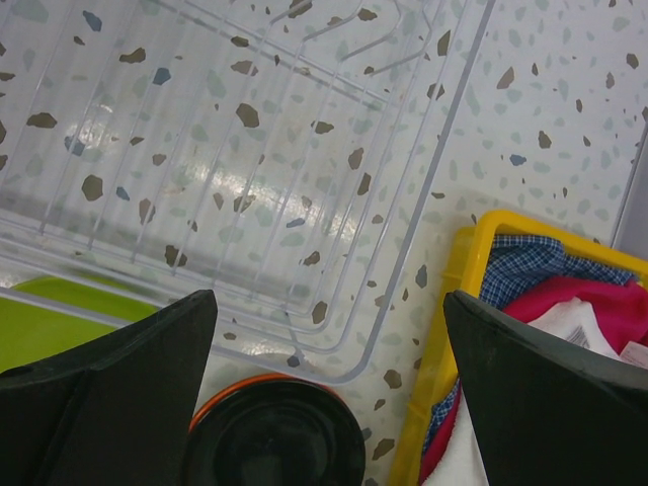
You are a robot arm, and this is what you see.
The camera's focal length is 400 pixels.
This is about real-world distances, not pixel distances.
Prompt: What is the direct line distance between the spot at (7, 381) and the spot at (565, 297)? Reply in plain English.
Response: 381 millimeters or so.

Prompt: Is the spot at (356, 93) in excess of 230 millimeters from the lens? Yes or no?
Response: Yes.

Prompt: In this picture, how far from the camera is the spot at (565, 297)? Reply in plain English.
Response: Maybe 345 millimeters.

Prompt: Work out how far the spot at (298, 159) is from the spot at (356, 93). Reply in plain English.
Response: ~79 millimeters

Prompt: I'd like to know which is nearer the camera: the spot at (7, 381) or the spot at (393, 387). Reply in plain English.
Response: It's the spot at (7, 381).

